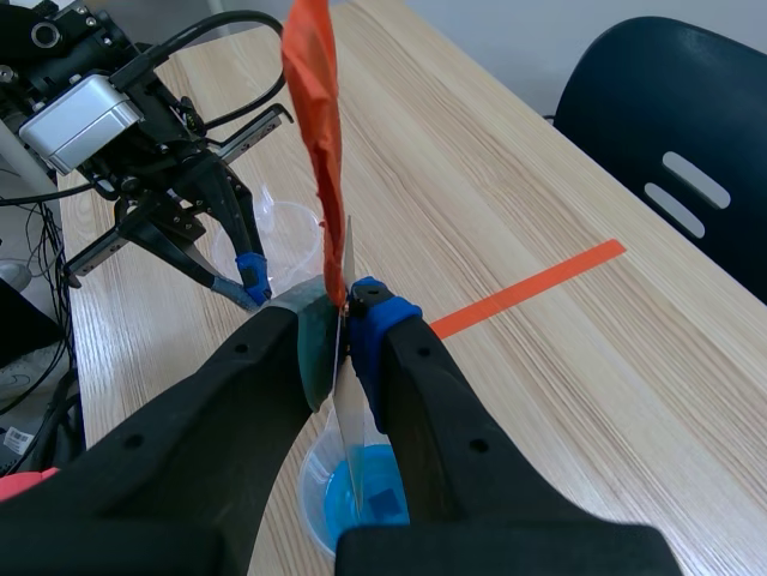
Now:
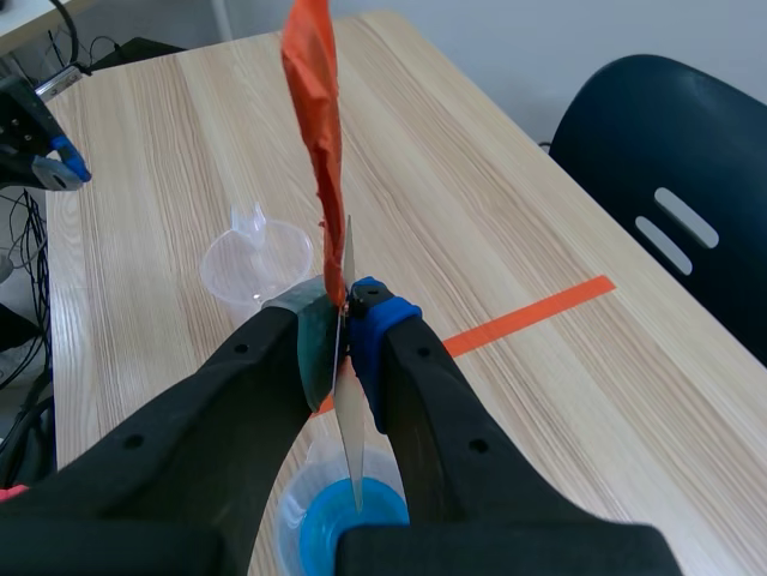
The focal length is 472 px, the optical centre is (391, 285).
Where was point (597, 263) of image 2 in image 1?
[607, 228]
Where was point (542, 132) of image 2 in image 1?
[545, 106]
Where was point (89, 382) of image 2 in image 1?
[112, 370]
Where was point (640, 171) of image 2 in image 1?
[646, 135]
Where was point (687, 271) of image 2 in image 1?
[699, 234]
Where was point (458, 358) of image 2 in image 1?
[471, 328]
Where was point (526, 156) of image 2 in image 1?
[530, 129]
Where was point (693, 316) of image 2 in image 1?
[706, 273]
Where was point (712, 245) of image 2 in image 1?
[724, 206]
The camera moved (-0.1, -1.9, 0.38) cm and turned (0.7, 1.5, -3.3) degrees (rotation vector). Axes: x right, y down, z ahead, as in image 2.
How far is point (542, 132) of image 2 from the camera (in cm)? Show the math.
Same point in image 1: (545, 106)
Lens distortion: small
Corrected for the turn = (545, 106) rotated by (-0.7, -1.5, 3.3) degrees = (541, 123)
Parallax in y = 123 - 132 = -9 px, too small to triangulate
Depth by eye ≈ 119.5 cm
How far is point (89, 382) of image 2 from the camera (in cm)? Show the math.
Same point in image 1: (112, 370)
Lens distortion: small
Corrected for the turn = (112, 370) rotated by (-0.7, -1.5, 3.3) degrees = (90, 361)
Parallax in y = 361 - 382 = -21 px
Pixels from centre = 361 - 285 = 76 px
Depth = (focal length · move down - pixels from centre · move ahead) / parallax = (472 · (-1.9) - 76 · 0.38) / (-21) = (-896.8 - 28.88) / (-21) = -925.68 / (-21) = 44.1 cm
